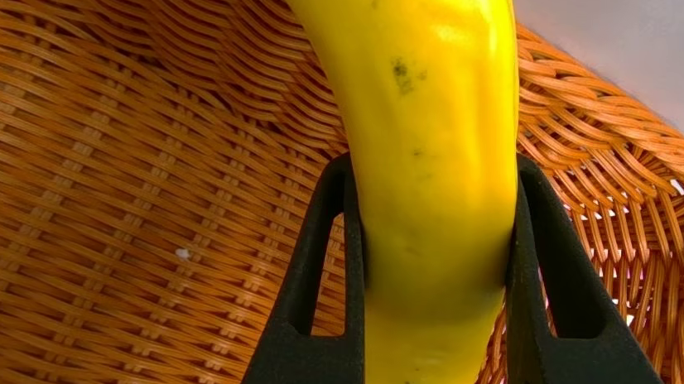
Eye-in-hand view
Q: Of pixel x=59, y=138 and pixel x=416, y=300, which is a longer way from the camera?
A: pixel x=59, y=138
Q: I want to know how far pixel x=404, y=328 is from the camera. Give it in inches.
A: about 4.4 inches
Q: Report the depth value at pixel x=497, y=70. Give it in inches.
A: about 3.2 inches
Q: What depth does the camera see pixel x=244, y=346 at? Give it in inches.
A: about 7.5 inches
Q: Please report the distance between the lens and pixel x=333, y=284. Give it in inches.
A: about 8.0 inches
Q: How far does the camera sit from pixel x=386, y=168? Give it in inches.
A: about 3.5 inches
